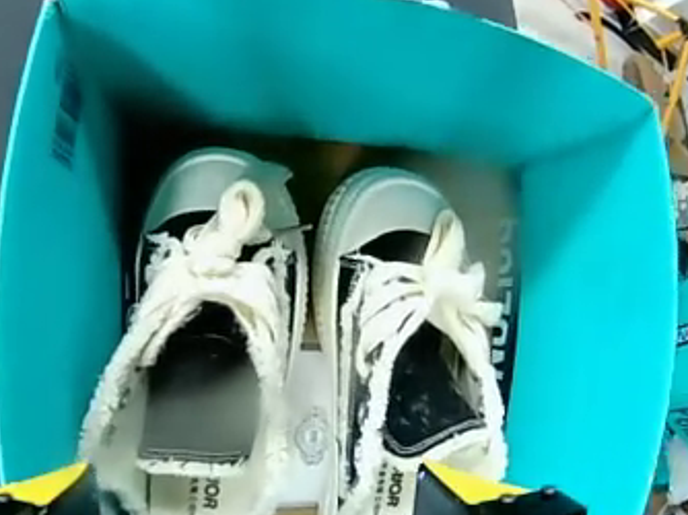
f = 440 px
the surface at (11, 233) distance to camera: 4.1 inches.
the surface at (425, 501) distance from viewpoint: 4.2 inches.
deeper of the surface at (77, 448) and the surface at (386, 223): The surface at (386, 223).
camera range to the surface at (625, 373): 7.6 inches.
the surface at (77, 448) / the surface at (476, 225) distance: 11.1 inches.
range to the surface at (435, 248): 8.9 inches.
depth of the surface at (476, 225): 12.0 inches.
